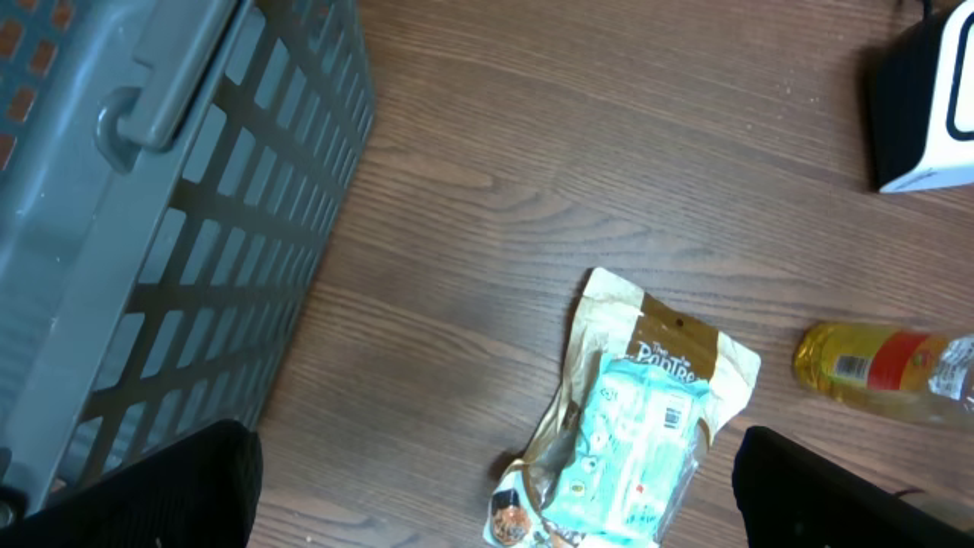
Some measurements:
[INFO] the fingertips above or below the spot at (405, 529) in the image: Above.
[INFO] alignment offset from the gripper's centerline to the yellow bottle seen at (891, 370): 25.6 cm right, then 11.9 cm down.
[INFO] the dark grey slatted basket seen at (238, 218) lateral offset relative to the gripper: 10.9 cm left.
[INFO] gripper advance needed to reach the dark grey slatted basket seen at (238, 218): 13.3 cm.
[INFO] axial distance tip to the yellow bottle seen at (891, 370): 18.3 cm.
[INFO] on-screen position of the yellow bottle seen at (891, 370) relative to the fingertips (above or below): Above.
